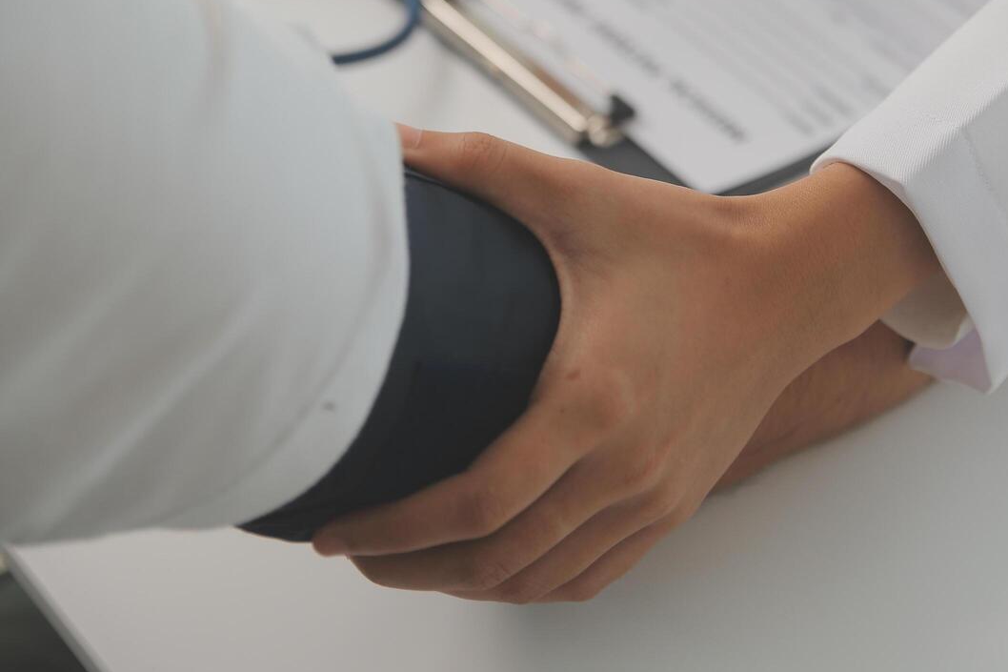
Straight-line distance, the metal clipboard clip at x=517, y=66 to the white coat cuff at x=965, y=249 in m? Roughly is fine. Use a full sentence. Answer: The vector from the metal clipboard clip at x=517, y=66 to the white coat cuff at x=965, y=249 has a length of 0.24m.
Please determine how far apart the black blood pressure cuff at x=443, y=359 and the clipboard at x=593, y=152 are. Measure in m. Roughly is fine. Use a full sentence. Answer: The real-world distance between the black blood pressure cuff at x=443, y=359 and the clipboard at x=593, y=152 is approximately 0.24m.
